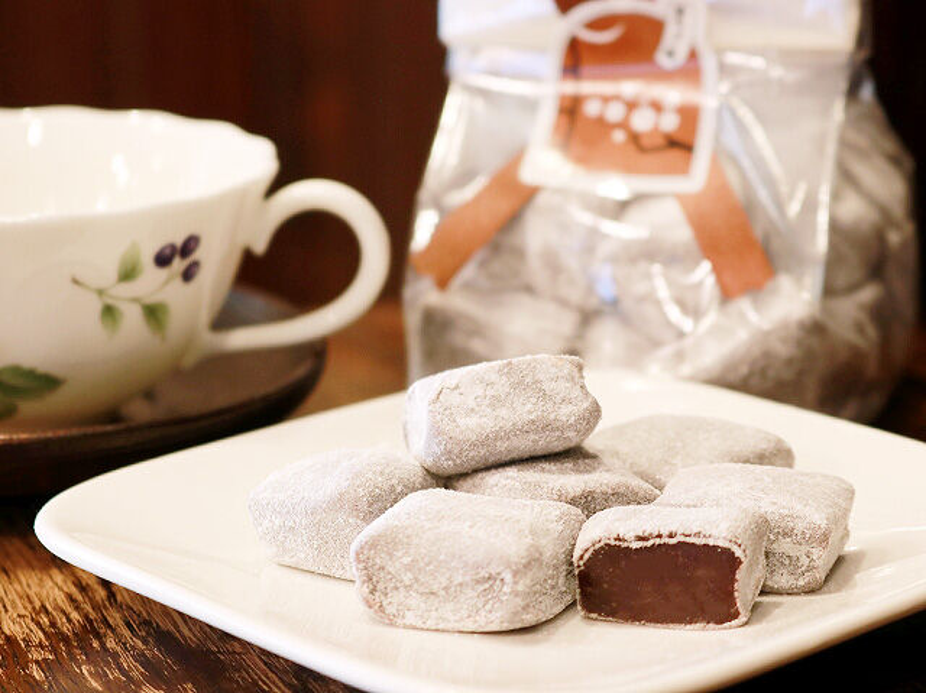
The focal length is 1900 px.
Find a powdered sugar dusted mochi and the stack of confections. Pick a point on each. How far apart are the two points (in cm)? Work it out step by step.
Powdered sugar dusted mochi: at (469, 562), depth ≈ 26.9 cm
Stack of confections: at (553, 508), depth ≈ 28.1 cm
Offset across the image ≈ 1.4 cm
Depth offset = 28.1 - 26.9 = 1.2 cm
Distance = √(offset across the image² + depth offset²) = √(1.4² + 1.2²) = 1.8 cm
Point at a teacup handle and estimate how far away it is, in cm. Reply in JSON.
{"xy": [329, 311], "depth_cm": 37.6}
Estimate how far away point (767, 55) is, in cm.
37.2
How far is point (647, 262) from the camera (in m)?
0.372
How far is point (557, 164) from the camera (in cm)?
38.4
